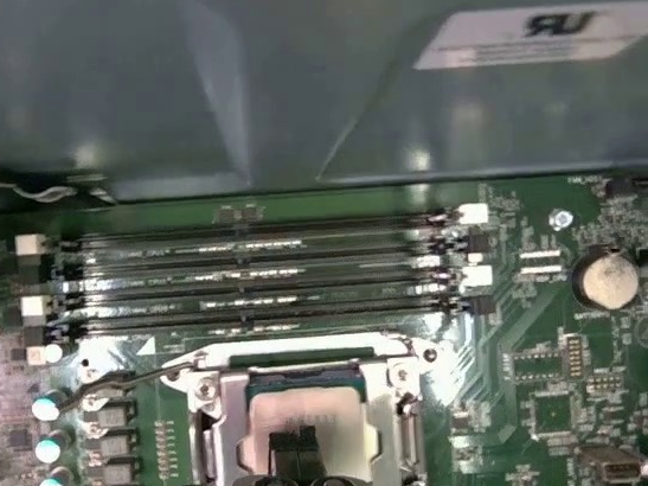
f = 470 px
Tell me the width of the coin battery in the real world.
a. 11 mm
b. 82 mm
c. 42 mm
d. 22 mm
d
Estimate the distance from the camera to the cpu cover.
a. 166 mm
b. 102 mm
a
Quick one: depth of the coin battery?
a. 167 mm
b. 359 mm
a
